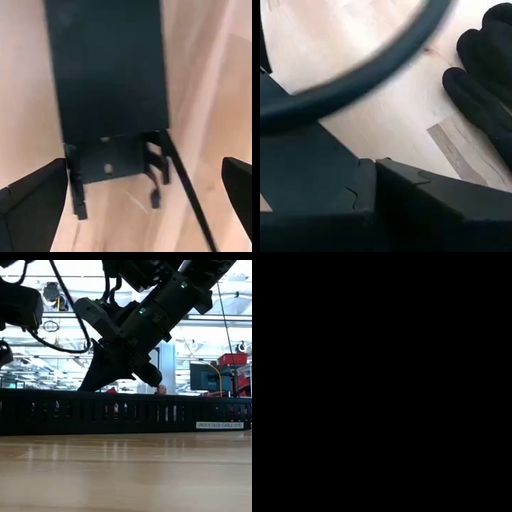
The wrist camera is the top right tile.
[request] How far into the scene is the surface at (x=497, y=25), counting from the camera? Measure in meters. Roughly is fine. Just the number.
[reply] 0.15
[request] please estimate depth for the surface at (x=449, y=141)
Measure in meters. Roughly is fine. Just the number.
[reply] 0.16
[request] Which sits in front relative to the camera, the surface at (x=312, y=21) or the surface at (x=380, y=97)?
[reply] surface at (x=380, y=97)
